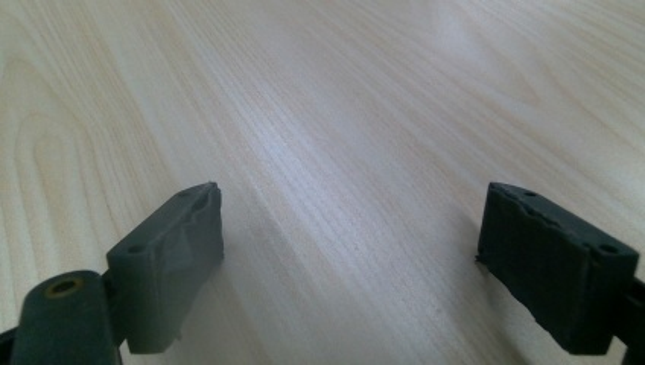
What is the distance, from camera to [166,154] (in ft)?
0.393

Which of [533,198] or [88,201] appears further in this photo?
[88,201]

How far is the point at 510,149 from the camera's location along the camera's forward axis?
0.394 feet

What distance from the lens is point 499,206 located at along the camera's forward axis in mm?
75

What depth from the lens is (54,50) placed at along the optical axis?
0.147 meters

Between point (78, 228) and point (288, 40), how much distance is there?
0.362 feet

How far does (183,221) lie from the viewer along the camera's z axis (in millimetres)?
71

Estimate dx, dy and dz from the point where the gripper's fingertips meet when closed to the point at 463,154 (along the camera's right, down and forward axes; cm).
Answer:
(4.2, -1.7, 0.7)

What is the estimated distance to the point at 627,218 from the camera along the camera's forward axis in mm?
107

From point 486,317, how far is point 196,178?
3.96 inches

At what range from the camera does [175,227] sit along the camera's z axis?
2.70 inches

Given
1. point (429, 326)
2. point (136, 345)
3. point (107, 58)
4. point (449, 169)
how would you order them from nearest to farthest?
point (136, 345) → point (429, 326) → point (449, 169) → point (107, 58)

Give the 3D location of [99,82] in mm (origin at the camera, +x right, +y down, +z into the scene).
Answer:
(-93, -42, 138)

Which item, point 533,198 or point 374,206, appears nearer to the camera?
point 533,198

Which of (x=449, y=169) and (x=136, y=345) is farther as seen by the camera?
(x=449, y=169)

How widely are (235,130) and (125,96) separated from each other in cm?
5.0

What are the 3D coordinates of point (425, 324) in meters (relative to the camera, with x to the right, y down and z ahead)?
(0.029, 0.040, 0.092)

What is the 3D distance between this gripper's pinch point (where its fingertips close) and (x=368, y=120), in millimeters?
34

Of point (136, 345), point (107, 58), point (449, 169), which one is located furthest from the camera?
point (107, 58)

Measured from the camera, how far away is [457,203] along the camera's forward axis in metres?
0.110

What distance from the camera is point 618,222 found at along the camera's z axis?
106 millimetres

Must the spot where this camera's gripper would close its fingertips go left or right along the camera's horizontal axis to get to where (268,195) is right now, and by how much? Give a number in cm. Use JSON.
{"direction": "left", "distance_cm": 2.7}

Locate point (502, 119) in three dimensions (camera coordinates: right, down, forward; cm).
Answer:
(7.0, -2.4, 12.7)

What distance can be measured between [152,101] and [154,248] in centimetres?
9.2

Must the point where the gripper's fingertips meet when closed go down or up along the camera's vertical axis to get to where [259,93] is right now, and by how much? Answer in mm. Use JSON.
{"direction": "up", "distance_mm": 42}

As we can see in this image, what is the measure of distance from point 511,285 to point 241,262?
0.238 feet

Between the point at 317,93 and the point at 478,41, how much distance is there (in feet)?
0.258
